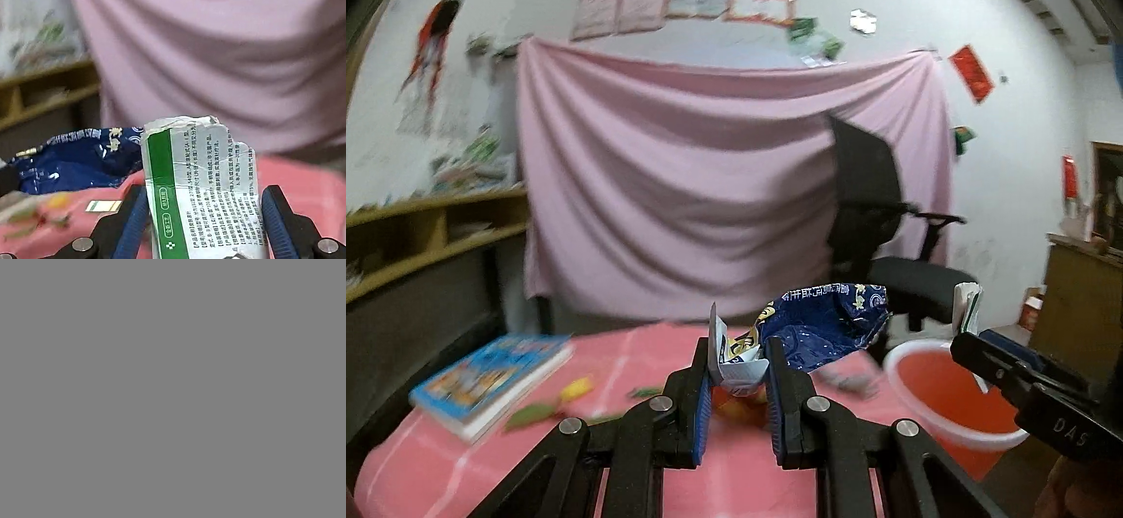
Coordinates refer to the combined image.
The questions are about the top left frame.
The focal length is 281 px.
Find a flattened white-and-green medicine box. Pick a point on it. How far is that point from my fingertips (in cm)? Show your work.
Where the fingertips would meet: pixel (203, 195), depth ~ 12.9 cm
Flattened white-and-green medicine box: pixel (204, 202), depth ~ 10.5 cm
Forward = object depth - fingertip depth = 10.5 - 12.9 = -2.4 cm
Right of the fingertips ~ 0.0 cm
Down from the fingertips ~ -0.4 cm
Straight-line distance = sqrt(forward**2 + right**2 + down**2) = sqrt((-2.4)**2 + 0.0**2 + (-0.4)**2) = 2.4 cm
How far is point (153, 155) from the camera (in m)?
0.106
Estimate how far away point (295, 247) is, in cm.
7.5
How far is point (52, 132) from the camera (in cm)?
134.1
